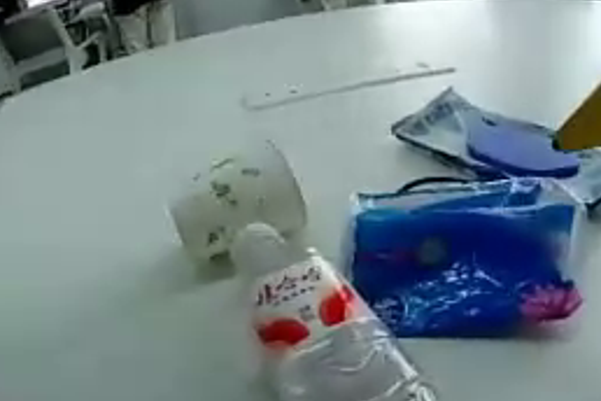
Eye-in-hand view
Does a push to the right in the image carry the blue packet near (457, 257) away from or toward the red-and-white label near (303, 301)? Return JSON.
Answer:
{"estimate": "away from"}
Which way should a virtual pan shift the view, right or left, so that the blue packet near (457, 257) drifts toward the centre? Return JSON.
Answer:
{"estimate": "right"}
